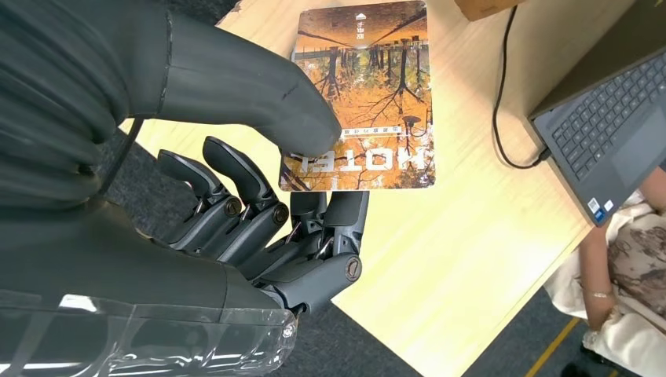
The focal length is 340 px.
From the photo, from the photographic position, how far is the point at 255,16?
0.376 m

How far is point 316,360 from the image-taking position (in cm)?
132.8

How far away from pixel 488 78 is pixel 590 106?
0.191 meters

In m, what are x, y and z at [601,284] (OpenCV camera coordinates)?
(0.694, 0.236, 0.860)

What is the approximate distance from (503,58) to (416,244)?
29.3 centimetres

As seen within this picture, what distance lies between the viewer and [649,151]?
0.581 m

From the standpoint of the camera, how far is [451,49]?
1.485 feet

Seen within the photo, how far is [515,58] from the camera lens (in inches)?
18.97

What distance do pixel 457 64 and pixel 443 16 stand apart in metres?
0.065

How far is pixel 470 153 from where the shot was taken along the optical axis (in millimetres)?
491

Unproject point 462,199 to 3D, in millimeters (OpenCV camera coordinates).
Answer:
(195, 9, 502)

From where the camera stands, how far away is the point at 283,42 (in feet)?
1.275

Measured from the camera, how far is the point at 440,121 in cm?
46.8

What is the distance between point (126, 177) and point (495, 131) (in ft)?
3.392

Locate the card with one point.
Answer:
(364, 94)
